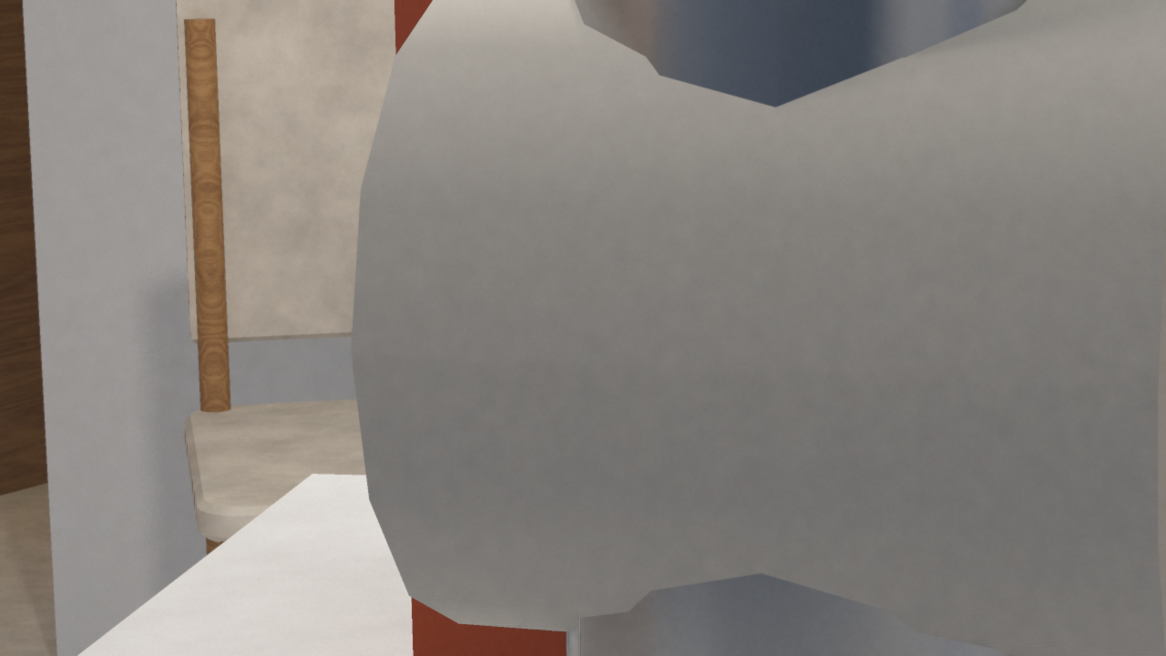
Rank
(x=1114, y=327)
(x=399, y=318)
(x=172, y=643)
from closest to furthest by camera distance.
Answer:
(x=1114, y=327) < (x=399, y=318) < (x=172, y=643)

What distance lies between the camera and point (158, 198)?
9.723ft

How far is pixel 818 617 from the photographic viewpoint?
0.302 meters

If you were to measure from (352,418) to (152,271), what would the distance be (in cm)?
74.3

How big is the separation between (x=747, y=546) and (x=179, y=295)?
8.945 feet

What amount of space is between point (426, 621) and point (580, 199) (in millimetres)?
332

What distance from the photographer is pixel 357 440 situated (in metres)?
2.221

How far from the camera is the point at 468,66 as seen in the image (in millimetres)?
308

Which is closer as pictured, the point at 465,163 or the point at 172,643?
the point at 465,163

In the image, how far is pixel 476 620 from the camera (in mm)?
336

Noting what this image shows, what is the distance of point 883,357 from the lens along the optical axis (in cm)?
28.2

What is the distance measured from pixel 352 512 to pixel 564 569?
493mm

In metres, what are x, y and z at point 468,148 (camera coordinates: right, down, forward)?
(-0.014, -0.021, 0.302)

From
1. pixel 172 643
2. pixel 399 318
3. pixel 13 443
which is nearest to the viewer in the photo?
pixel 399 318

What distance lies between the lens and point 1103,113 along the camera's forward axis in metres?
0.282

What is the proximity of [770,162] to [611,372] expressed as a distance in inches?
1.18

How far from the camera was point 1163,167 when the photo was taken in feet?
0.908

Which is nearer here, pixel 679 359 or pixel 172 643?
pixel 679 359

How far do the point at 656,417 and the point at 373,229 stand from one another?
0.041 m

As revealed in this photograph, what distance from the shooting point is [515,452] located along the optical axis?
300mm

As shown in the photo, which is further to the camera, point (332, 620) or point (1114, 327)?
point (332, 620)

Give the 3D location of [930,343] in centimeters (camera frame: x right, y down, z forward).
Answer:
(3.8, 0.2, 28.1)

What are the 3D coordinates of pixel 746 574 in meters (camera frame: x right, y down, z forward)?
(0.019, 0.029, 0.302)
